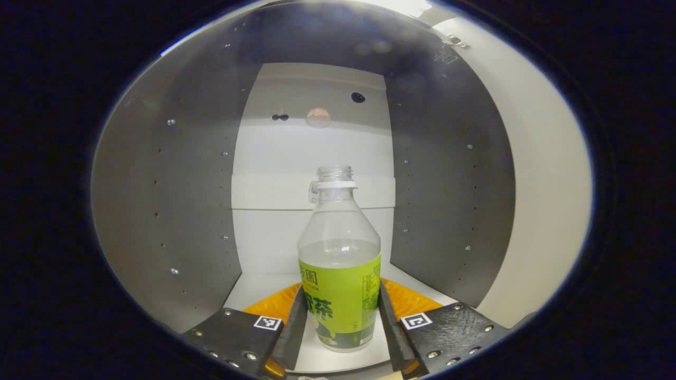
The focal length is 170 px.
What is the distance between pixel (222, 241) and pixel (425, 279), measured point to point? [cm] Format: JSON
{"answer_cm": 36.2}
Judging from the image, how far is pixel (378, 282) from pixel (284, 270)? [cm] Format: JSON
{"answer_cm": 27.2}
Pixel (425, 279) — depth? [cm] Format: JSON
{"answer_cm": 23.4}
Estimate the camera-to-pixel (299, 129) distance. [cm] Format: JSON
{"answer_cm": 32.9}
